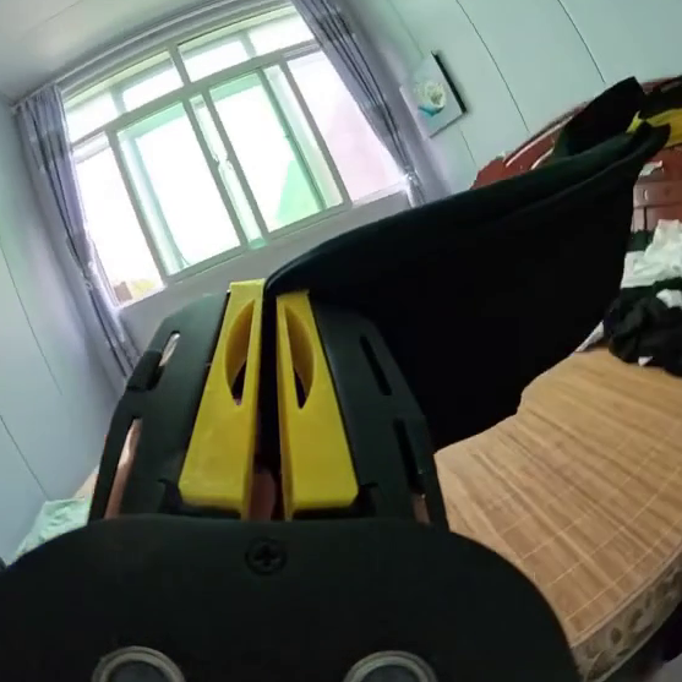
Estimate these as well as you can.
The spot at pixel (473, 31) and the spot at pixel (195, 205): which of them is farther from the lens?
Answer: The spot at pixel (195, 205)
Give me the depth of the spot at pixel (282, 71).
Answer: 3.17 m
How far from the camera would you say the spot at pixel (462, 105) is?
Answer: 2.72 m
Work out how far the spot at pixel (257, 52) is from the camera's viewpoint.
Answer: 3.03 m
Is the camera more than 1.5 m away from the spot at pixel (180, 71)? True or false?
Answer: True
